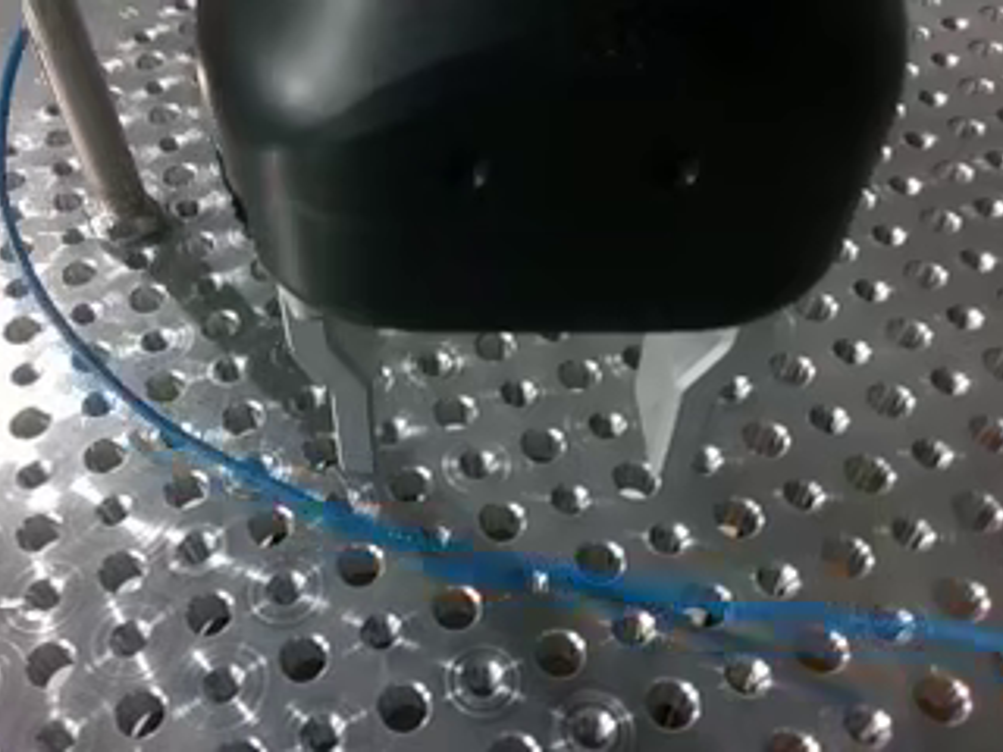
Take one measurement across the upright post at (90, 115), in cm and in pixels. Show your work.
Actual size ≈ 1.2 cm
Edge pixels: (66, 126), (115, 106)
Size in pixels = √((115 - 66)² + (126 - 106)²) = 53 px
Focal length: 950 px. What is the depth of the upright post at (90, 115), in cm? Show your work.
Depth = focal length × actual size / size in pixels = 950 × 1.2 / 53 = 21.5 cm
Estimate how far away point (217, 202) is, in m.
0.244
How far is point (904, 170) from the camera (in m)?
0.240
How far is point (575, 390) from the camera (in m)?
0.203
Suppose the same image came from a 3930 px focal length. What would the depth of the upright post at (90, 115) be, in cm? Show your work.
Depth = focal length × actual size / size in pixels = 3930 × 1.2 / 53 = 89.0 cm
